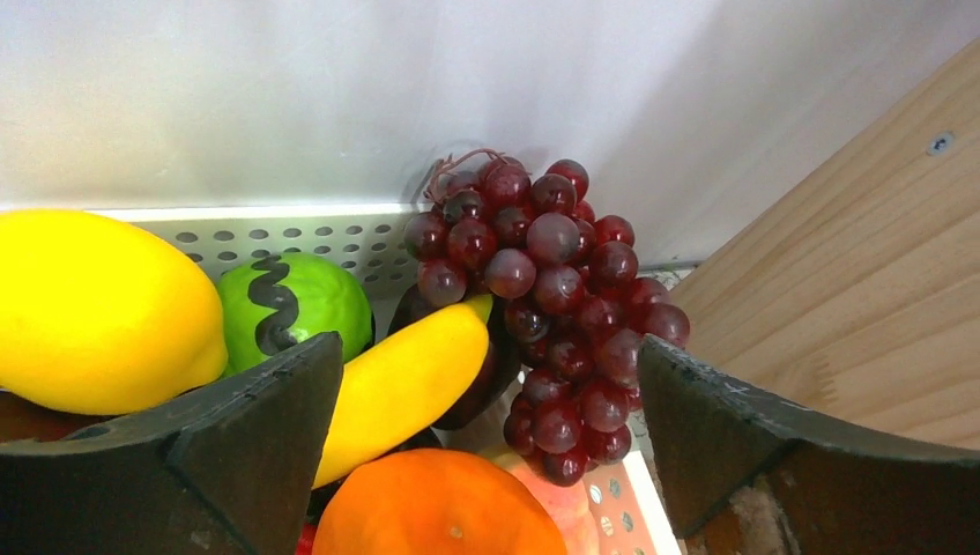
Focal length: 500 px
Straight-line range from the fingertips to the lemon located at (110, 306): 0.119 m.
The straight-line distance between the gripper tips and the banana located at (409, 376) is 0.040 m.
